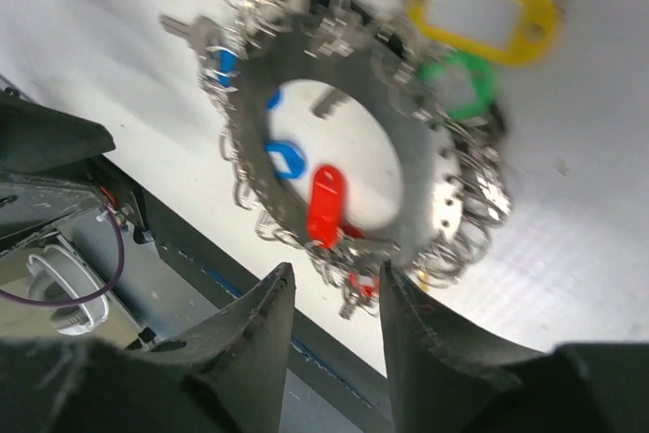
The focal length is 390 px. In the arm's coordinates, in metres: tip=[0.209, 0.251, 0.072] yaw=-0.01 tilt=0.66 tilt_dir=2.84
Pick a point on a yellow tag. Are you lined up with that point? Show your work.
Yellow tag: at (504, 31)
Going straight down, the gripper lands at: (408, 197)
Error right in the image ≈ 0.025 m
Error up in the image ≈ 0.077 m
Image right, in the arm's axes = (cos(yaw), sin(yaw)) = (cos(-0.01), sin(-0.01)) = (1.000, -0.010)
Image up, in the arm's axes = (-sin(yaw), cos(yaw)) = (0.010, 1.000)
Move = error right × image right + error up × image up = 0.025 × (1.000, -0.010) + 0.077 × (0.010, 1.000) = (0.026, 0.077) m
Goal = tip + move = (0.209, 0.251) + (0.026, 0.077) = (0.235, 0.328) m
Length of the move = √(0.026² + 0.077²) = 0.081 m
Lined up (within 0.02 m)? 0.081 ≥ 0.02, so no
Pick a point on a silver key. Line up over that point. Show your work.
Silver key: at (334, 97)
Going straight down, the gripper lands at: (408, 197)
Error right in the image ≈ -0.041 m
Error up in the image ≈ 0.039 m
Image right, in the arm's axes = (cos(yaw), sin(yaw)) = (cos(-0.01), sin(-0.01)) = (1.000, -0.010)
Image up, in the arm's axes = (-sin(yaw), cos(yaw)) = (0.010, 1.000)
Move = error right × image right + error up × image up = -0.041 × (1.000, -0.010) + 0.039 × (0.010, 1.000) = (-0.041, 0.039) m
Goal = tip + move = (0.209, 0.251) + (-0.041, 0.039) = (0.168, 0.290) m
Length of the move = √((-0.041)² + 0.039²) = 0.057 m
Lined up before the move (within 0.02 m)? 0.057 ≥ 0.02, so no
